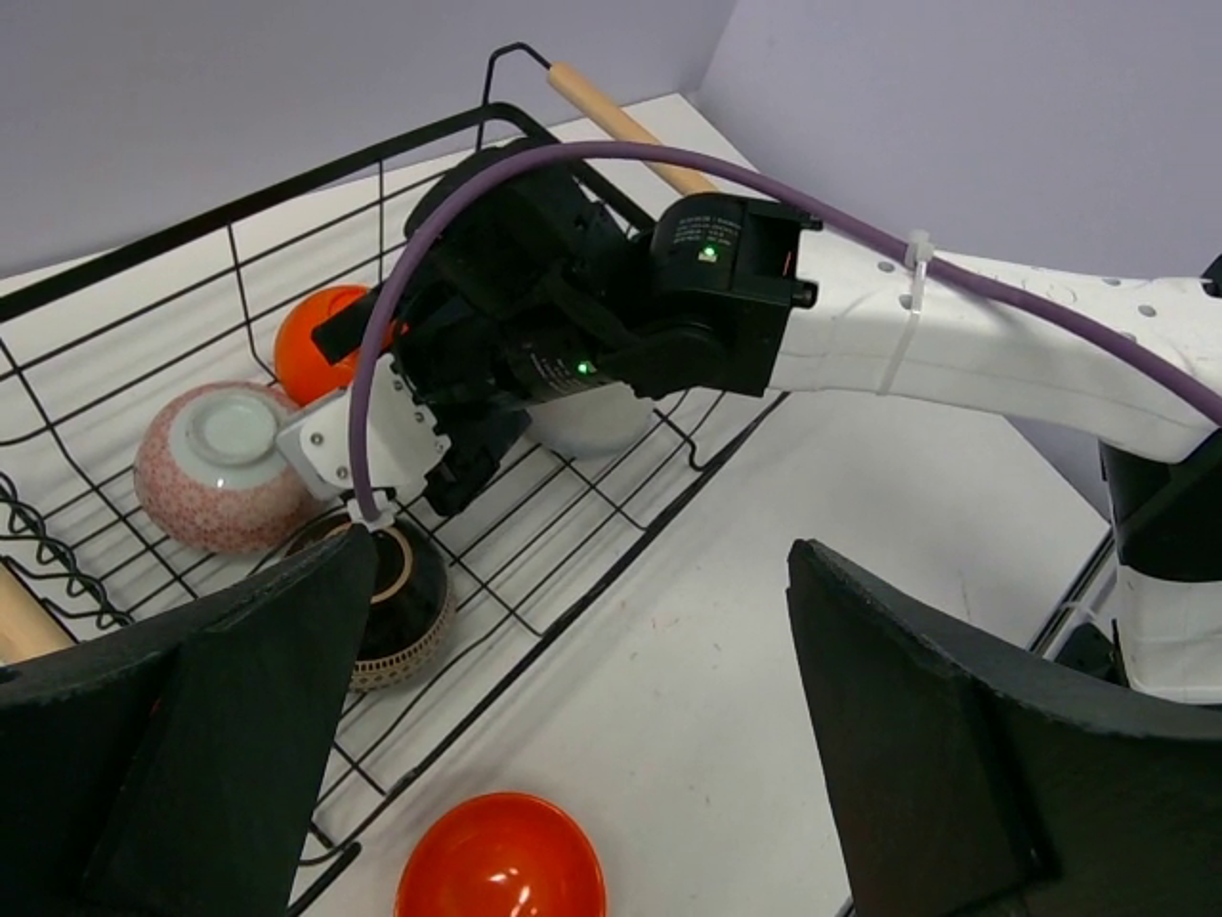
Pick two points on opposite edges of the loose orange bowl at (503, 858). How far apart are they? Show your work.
True span: about 10.0 cm
Opposite edges: (411, 853), (596, 853)
Span in pixels = 596 - 411 = 185 px
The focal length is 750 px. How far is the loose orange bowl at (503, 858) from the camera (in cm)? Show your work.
Distance from the camera = focal length * true span / span in pixels = 750 * 10.0 / 185 = 40.5 cm
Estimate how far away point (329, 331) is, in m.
0.386
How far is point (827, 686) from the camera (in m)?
0.121
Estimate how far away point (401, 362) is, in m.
0.378
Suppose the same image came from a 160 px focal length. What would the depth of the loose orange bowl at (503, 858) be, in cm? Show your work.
Distance from the camera = focal length * true span / span in pixels = 160 * 10.0 / 185 = 8.6 cm
